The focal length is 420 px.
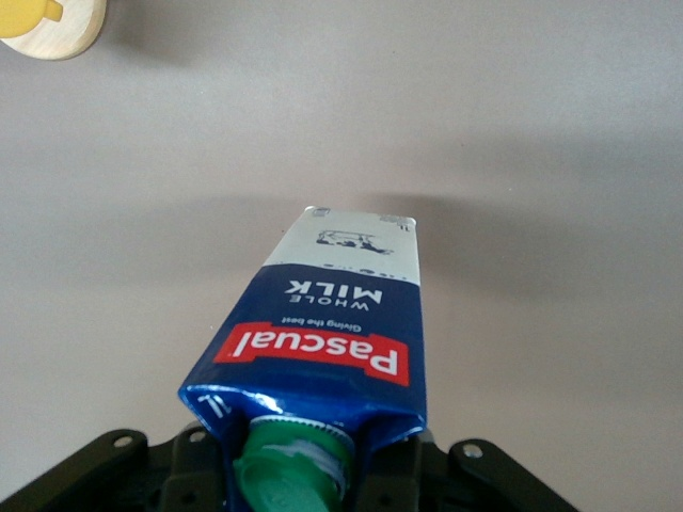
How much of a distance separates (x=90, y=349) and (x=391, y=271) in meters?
0.514

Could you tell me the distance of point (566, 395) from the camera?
1.632 ft

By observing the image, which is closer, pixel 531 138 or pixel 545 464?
pixel 531 138

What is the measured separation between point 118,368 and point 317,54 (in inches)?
17.82

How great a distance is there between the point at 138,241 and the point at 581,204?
48.3 centimetres

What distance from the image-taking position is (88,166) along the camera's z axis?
0.447 m

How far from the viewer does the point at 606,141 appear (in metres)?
0.399

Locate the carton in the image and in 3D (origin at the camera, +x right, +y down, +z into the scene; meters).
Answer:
[330,321], at (-0.004, 0.019, 0.126)

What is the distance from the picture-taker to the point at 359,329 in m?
0.124

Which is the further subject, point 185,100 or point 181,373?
point 181,373

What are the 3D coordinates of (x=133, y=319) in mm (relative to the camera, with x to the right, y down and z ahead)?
(-260, 73, 507)

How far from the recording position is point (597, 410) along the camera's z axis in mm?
501

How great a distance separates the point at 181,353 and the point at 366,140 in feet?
1.131

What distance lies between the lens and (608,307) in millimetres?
456

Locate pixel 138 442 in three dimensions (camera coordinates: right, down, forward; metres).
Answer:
(-0.056, 0.049, 0.111)

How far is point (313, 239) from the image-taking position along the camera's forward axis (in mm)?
188

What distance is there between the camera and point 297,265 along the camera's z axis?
0.537ft
